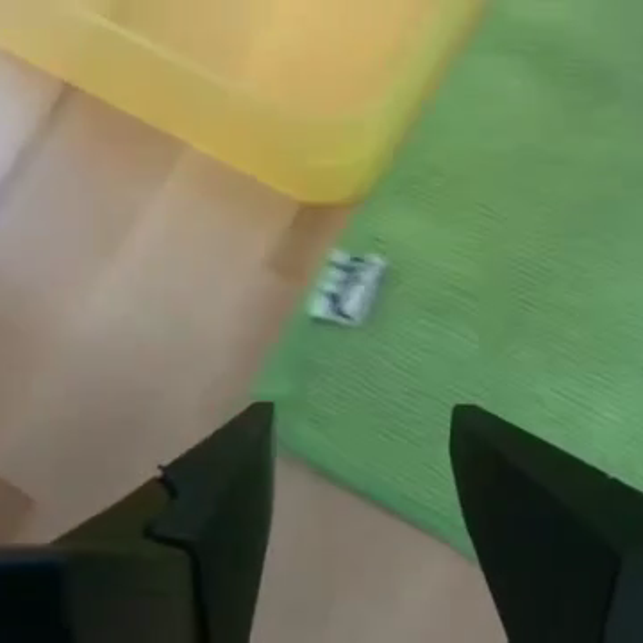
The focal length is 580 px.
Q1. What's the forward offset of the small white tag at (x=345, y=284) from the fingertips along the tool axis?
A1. 3.0 inches

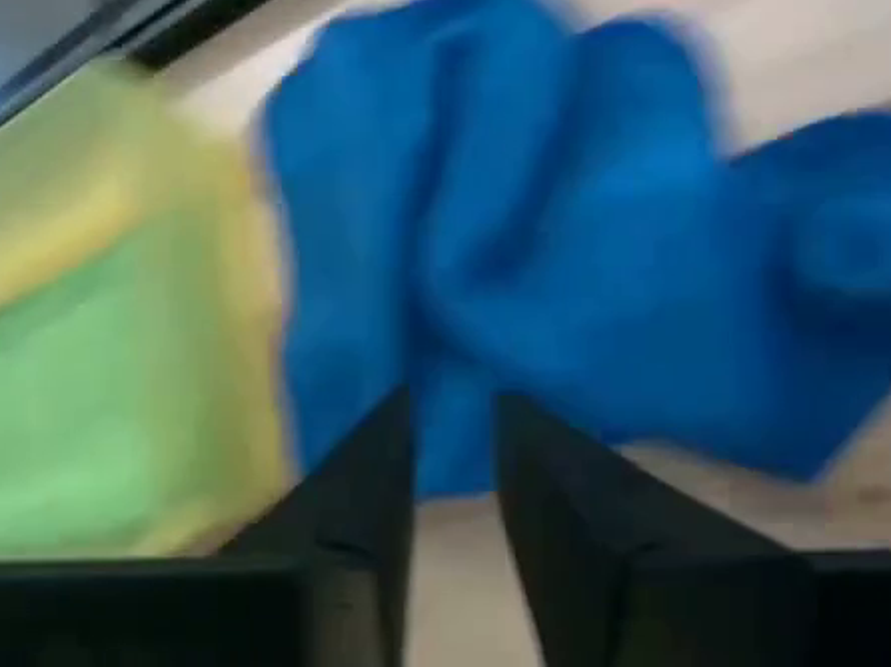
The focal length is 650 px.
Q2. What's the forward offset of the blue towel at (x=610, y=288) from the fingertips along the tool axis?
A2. 3.0 inches

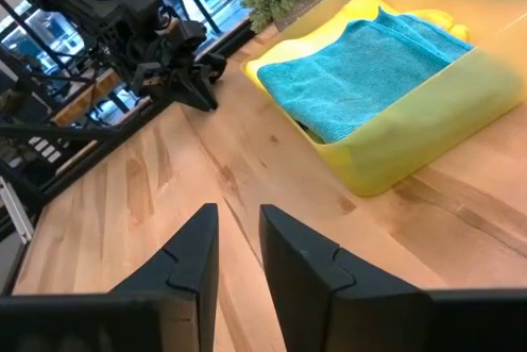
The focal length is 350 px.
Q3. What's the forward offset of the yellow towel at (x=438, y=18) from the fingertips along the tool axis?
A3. 9.8 inches

